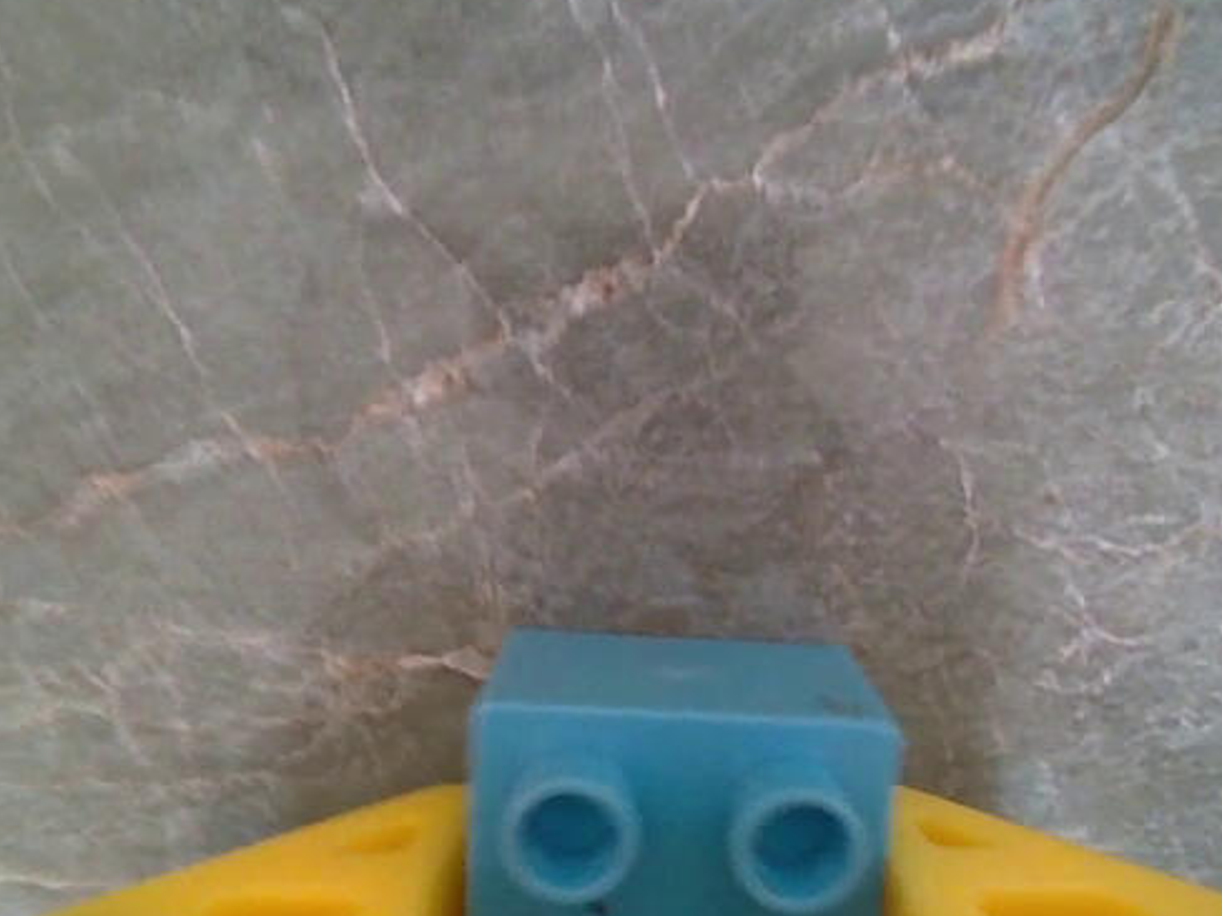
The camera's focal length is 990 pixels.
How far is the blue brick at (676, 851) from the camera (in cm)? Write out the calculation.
Actual size ~ 3.1 cm
Opposite edges: (470, 848), (884, 856)
Size in pixels = sqrt((884 - 470)**2 + (856 - 848)**2) = 414 px
Distance from the camera = focal length * actual size / size in pixels = 990 * 3.1 / 414 = 7.4 cm
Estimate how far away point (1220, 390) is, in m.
0.089
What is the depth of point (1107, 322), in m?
0.088
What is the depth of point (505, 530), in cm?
8.9
